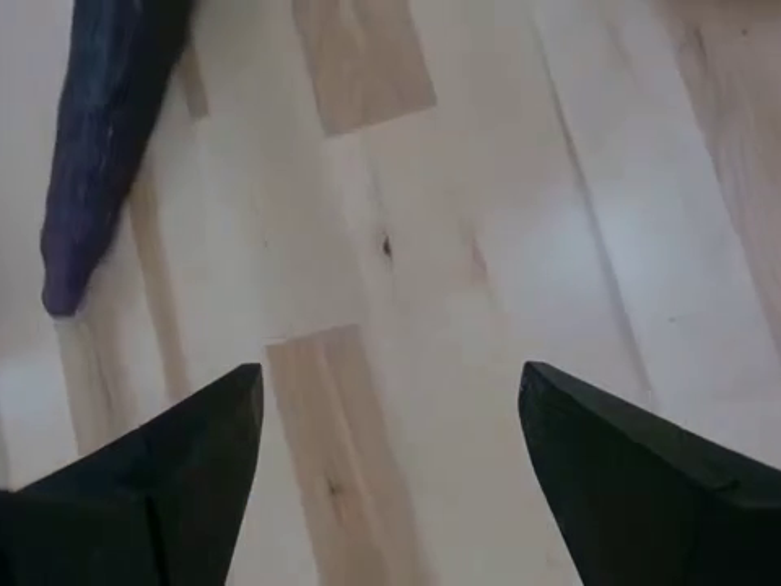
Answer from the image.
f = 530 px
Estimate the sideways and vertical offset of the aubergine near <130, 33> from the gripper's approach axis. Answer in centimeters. Left 9.1 centimeters and up 7.8 centimeters.
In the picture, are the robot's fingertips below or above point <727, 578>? Above.
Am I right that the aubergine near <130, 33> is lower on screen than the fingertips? No.
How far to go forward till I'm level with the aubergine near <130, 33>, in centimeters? 12.0 centimeters.
